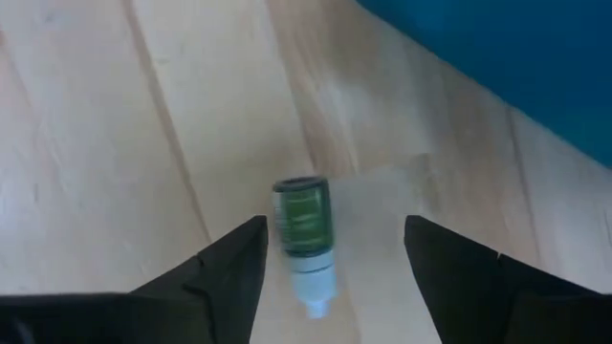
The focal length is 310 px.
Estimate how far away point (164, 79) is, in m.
0.109
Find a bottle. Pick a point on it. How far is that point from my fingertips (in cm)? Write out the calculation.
Where the fingertips would meet: at (336, 227), depth ~ 10.9 cm
Bottle: at (302, 208), depth ~ 9.8 cm
Ahead = object depth - fingertip depth = 9.8 - 10.9 = -1.1 cm
Right of the fingertips ~ -1.2 cm
Down from the fingertips ~ -0.8 cm
Distance = sqrt(ahead**2 + right**2 + down**2) = sqrt((-1.1)**2 + (-1.2)**2 + (-0.8)**2) = 1.8 cm
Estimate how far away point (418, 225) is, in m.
0.096
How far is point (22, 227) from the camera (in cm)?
11.0
